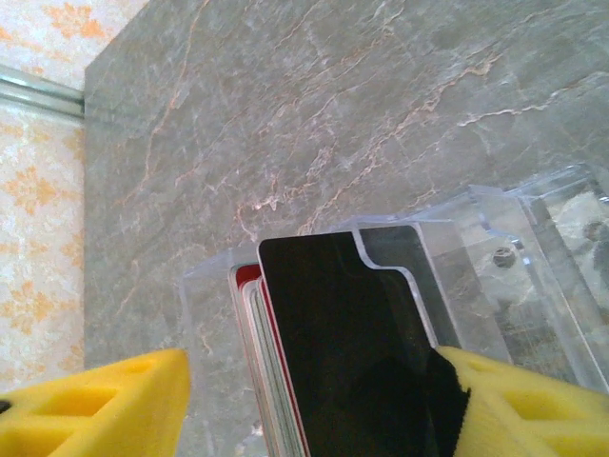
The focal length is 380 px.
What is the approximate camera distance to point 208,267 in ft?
0.855

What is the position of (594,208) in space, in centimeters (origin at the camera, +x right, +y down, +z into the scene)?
(9.8, -0.7, 12.4)

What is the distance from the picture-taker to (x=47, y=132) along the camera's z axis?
47.7cm

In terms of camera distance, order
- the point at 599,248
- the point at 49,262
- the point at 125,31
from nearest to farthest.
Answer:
the point at 599,248
the point at 125,31
the point at 49,262

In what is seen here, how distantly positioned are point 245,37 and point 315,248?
19.6 cm

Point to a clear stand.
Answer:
(514, 276)

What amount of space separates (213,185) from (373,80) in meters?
0.132

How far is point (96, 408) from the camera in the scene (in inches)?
2.84

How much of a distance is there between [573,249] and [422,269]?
51 millimetres

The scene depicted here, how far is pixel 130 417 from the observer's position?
67 millimetres

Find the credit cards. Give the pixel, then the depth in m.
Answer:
(324, 305), 0.102 m

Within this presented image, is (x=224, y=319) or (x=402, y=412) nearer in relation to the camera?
(x=402, y=412)

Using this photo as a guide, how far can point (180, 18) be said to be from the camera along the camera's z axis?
304mm

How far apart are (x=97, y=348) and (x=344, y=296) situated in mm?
362

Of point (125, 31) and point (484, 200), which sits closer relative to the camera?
point (484, 200)

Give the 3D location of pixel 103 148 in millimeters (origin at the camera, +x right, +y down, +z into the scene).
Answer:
(-208, -86, 393)

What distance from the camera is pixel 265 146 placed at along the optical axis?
0.754 ft

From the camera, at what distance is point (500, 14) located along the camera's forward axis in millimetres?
146

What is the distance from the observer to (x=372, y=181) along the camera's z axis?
17.9 centimetres
